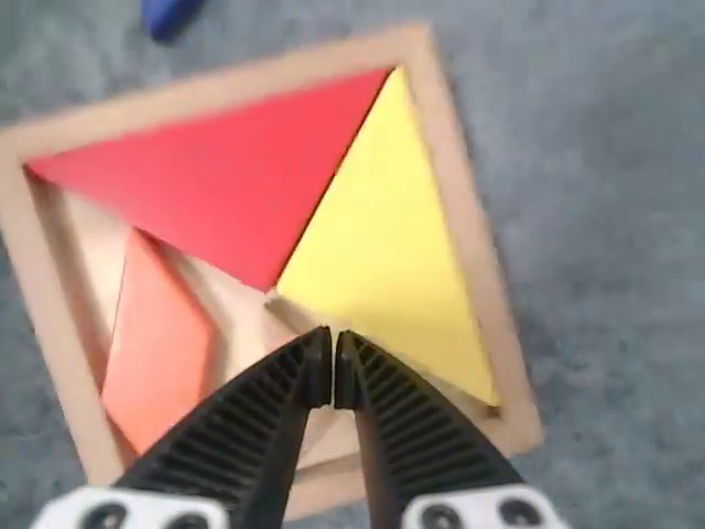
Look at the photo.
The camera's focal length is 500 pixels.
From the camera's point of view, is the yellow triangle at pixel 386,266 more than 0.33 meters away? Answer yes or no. no
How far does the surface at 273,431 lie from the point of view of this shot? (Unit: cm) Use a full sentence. From where the picture was taken, the surface at 273,431 is about 9 centimeters away.
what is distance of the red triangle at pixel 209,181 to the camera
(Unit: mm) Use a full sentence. From where the picture was taken, the red triangle at pixel 209,181 is about 129 millimeters away.
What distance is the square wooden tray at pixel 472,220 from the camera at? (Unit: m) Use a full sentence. From the lens, the square wooden tray at pixel 472,220 is about 0.14 meters away.
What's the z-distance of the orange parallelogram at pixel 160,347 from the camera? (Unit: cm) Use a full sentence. The depth of the orange parallelogram at pixel 160,347 is 13 centimeters.
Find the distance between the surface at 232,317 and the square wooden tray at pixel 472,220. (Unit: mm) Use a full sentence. The distance from the surface at 232,317 to the square wooden tray at pixel 472,220 is 71 millimeters.
